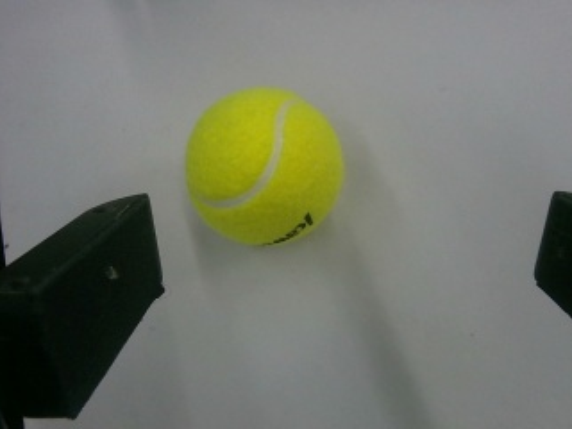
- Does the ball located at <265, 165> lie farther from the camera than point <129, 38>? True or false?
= false
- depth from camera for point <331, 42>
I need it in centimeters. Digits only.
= 24.2
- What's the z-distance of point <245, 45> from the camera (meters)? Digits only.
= 0.246
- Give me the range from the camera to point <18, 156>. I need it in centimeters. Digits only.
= 22.5
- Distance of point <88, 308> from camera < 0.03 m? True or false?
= false
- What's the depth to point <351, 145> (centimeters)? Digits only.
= 21.1
